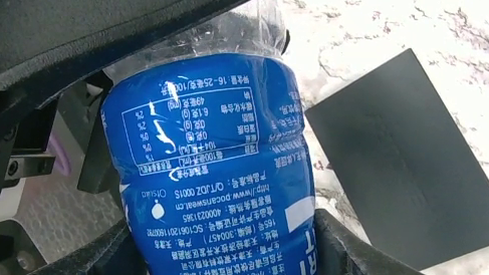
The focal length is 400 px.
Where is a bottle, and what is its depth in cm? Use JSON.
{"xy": [202, 115], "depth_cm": 9.1}
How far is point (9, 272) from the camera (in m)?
0.157
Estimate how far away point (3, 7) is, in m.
0.085
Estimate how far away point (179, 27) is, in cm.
8.9
